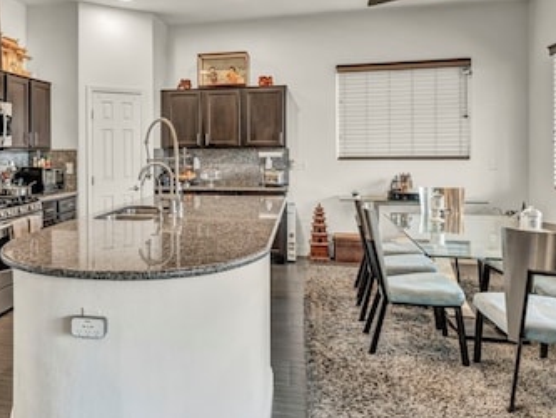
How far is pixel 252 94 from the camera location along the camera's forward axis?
6174mm

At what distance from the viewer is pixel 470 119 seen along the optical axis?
635 cm

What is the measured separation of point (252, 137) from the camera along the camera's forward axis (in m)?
6.23

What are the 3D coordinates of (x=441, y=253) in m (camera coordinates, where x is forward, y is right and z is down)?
(3.35, 0.95, 0.25)

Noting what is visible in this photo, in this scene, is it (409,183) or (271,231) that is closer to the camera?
(271,231)

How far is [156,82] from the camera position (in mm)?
6208

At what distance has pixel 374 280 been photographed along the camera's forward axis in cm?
417

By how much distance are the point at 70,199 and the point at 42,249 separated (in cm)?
331

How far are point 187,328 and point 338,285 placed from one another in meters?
3.46

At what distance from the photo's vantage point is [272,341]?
12.3 ft

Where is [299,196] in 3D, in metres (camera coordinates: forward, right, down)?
(6.62, 0.24, -0.17)

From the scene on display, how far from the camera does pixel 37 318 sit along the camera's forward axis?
1.97 metres

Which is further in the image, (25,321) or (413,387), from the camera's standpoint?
(413,387)

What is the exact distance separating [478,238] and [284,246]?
2703 millimetres

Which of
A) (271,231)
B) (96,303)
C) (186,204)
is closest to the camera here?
(96,303)

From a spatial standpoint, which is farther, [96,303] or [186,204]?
[186,204]

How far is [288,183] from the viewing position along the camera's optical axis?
21.5 ft

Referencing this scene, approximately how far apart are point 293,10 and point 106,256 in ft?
15.8

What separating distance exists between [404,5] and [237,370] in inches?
201

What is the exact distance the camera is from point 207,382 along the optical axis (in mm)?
2087

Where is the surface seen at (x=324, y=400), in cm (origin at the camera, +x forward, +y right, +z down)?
(296, 22, 100)

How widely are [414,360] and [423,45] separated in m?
4.01

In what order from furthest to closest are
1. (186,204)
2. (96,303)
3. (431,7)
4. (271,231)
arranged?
(431,7)
(186,204)
(271,231)
(96,303)
